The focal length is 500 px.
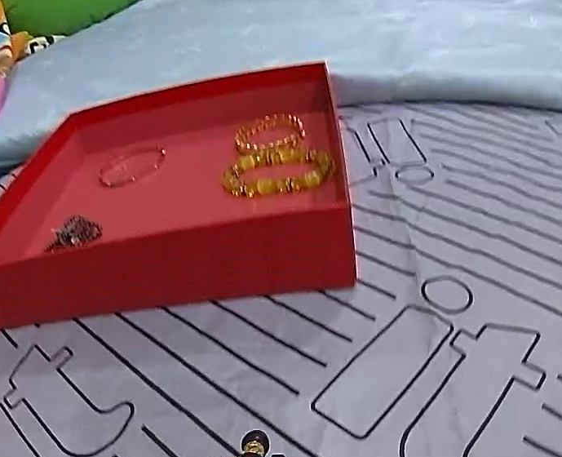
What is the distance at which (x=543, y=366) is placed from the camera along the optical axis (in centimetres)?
19.9

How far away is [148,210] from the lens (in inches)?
14.10

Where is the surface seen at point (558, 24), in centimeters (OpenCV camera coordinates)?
(35.5, -28.7, 55.3)

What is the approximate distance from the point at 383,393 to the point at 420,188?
162 mm

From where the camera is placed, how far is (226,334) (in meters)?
0.245

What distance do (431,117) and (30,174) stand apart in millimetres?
326

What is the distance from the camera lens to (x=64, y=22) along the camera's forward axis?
3.054 feet

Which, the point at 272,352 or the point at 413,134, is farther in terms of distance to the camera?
the point at 413,134

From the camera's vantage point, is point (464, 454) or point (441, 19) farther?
point (441, 19)

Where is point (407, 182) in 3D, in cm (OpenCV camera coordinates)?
(8.4, -3.3, 33.2)

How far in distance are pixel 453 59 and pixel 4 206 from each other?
15.62 inches

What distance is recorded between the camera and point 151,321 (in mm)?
261

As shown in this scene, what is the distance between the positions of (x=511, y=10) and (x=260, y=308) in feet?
1.971

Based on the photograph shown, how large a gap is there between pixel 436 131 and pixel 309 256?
0.202 meters

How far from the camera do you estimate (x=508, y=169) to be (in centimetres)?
33.0

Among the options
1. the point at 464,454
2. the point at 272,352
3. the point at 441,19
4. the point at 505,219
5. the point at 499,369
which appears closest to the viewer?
the point at 464,454

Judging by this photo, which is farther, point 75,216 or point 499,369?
point 75,216

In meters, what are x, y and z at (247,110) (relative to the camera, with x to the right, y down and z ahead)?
(-0.028, -0.107, 0.446)

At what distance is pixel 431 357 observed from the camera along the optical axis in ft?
0.701

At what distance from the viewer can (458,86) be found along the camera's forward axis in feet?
1.355

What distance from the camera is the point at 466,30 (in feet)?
1.712

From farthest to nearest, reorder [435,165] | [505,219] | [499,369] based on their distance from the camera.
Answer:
[435,165] > [505,219] > [499,369]

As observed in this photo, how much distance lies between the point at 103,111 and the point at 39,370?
27.7cm
